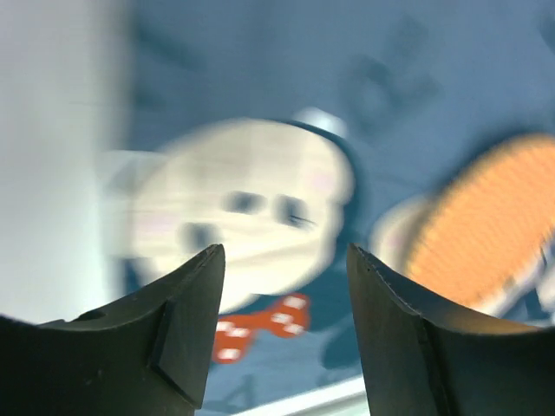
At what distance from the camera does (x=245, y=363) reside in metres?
0.27

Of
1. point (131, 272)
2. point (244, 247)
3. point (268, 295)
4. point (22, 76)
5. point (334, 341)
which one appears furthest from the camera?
point (334, 341)

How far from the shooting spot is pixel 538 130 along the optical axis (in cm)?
26.6

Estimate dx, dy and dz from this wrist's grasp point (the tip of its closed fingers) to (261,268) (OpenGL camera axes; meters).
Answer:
(-0.014, -0.020, -0.075)

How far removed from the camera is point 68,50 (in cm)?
13.0

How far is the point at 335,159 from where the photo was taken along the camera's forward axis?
20.4 cm

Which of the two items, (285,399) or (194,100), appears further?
(285,399)

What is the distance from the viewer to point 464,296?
0.33 meters

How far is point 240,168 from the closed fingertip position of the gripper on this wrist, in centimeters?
5.8

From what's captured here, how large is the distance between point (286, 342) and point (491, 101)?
236 mm

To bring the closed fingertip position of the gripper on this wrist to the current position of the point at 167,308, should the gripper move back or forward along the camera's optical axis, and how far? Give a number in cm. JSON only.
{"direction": "back", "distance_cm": 6.8}

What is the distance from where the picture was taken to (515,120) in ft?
0.82

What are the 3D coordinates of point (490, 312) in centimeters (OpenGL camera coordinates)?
(25.1, -12.5, -40.4)

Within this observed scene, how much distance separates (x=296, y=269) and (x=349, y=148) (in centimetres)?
9.1

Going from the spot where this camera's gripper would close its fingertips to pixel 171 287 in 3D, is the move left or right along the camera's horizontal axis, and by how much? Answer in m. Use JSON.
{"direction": "left", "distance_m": 0.032}

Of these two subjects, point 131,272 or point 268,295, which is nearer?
point 131,272

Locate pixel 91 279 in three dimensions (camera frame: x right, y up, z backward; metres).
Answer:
(-0.103, -0.038, -0.182)

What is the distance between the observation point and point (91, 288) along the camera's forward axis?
184 mm

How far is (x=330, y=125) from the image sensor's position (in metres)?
0.19

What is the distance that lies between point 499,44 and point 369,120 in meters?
0.10

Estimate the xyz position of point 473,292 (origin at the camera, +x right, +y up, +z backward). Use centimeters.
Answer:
(19.0, -8.3, -33.3)

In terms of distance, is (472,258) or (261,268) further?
(472,258)

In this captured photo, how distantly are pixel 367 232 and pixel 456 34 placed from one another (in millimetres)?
135

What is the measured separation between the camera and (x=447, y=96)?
213 millimetres

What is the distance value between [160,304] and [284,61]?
129mm

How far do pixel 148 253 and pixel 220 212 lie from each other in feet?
0.15

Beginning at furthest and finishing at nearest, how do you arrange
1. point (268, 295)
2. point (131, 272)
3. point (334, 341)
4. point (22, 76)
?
point (334, 341)
point (268, 295)
point (131, 272)
point (22, 76)
